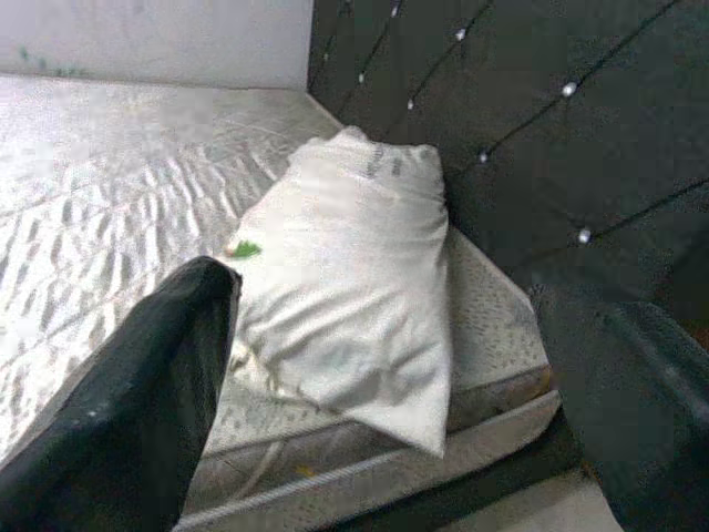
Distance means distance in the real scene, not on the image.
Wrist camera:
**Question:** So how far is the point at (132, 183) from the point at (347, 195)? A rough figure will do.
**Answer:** 51 centimetres

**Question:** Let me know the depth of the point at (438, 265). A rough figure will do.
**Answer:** 61 centimetres

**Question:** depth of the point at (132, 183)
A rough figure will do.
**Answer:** 91 centimetres

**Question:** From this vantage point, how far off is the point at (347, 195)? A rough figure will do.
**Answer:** 67 centimetres

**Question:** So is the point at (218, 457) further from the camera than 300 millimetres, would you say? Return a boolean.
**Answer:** true

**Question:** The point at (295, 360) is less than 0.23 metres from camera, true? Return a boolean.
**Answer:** false

